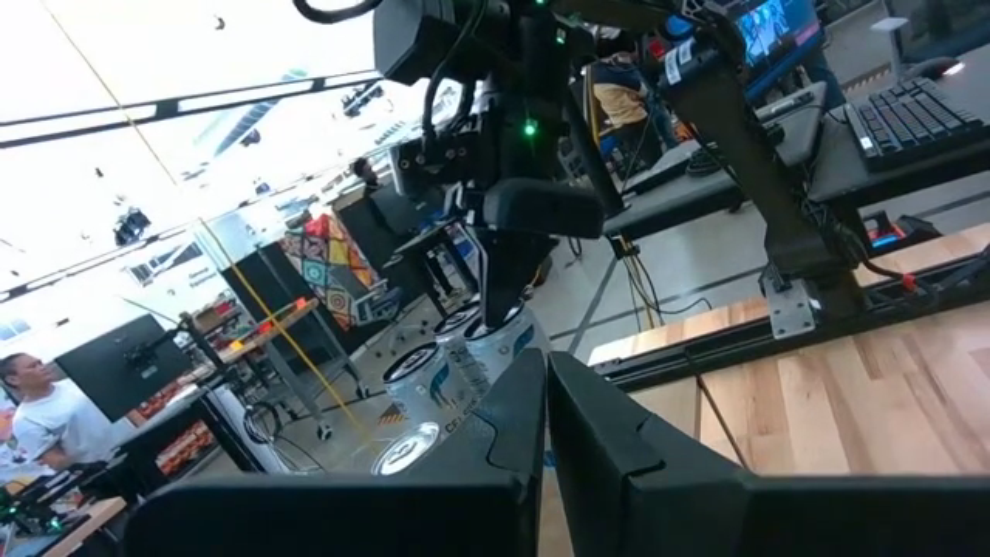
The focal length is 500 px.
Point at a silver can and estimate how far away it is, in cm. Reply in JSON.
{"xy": [435, 396], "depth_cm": 38.4}
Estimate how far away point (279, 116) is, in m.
4.80
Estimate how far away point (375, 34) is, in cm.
29.6
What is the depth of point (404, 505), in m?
0.03
